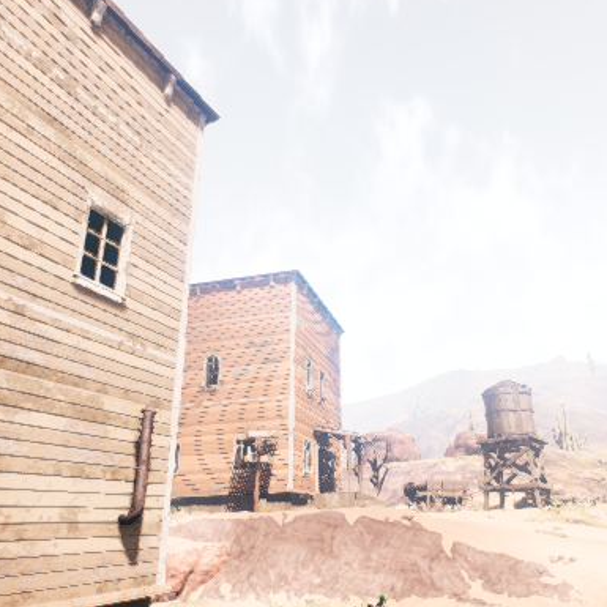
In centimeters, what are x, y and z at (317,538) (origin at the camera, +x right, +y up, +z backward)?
(44, -676, -1381)

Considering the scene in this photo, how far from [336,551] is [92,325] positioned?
886cm

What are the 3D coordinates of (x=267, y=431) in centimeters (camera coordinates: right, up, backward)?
(-135, -524, -2018)

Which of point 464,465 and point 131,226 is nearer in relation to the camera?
point 131,226

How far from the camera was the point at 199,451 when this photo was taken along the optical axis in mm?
22845

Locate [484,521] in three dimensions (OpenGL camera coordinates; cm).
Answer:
(759, -913, -1936)

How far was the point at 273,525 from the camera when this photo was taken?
14968 millimetres

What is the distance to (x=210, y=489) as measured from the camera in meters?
21.9

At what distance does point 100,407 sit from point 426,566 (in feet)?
28.2

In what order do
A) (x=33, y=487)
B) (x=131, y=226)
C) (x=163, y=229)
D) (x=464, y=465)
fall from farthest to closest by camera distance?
(x=464, y=465) → (x=163, y=229) → (x=131, y=226) → (x=33, y=487)

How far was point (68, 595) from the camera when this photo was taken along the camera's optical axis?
7.22m

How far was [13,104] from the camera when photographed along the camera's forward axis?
8448mm

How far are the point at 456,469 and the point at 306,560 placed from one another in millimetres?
29083

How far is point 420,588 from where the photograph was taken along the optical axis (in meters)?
11.0

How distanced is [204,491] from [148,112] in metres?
16.3

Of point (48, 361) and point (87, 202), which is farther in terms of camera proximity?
point (87, 202)

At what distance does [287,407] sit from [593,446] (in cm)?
5531

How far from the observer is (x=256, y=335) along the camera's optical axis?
24.3 metres

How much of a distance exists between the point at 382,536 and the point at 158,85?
12.1m

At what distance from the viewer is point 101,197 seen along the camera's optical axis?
945 cm

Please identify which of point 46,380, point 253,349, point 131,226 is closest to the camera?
point 46,380

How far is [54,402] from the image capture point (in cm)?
779

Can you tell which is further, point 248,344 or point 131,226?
point 248,344
